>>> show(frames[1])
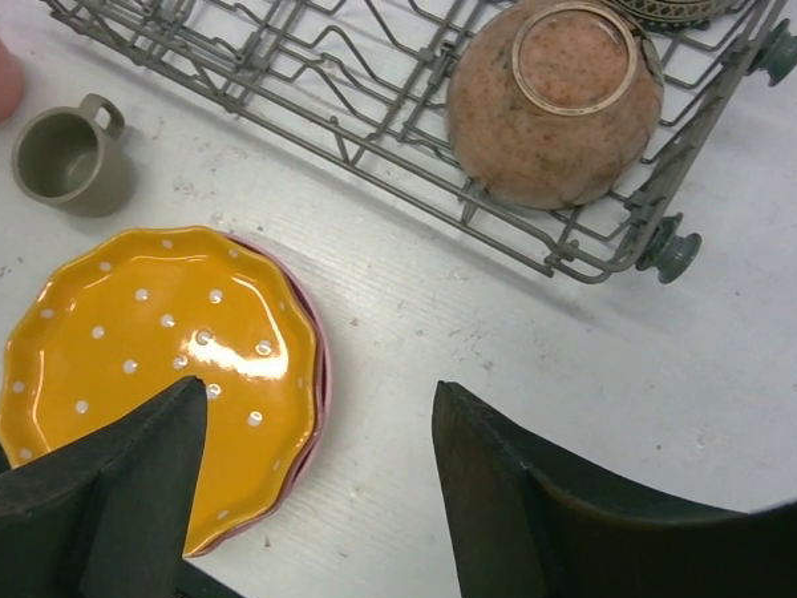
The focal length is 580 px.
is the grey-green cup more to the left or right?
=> left
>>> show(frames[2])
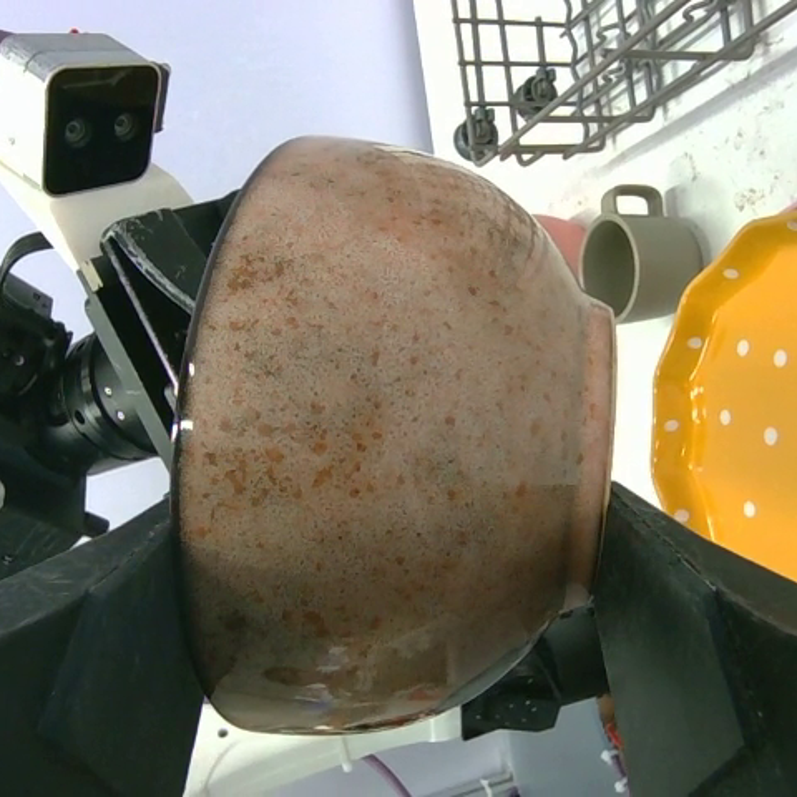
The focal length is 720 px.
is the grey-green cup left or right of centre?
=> right
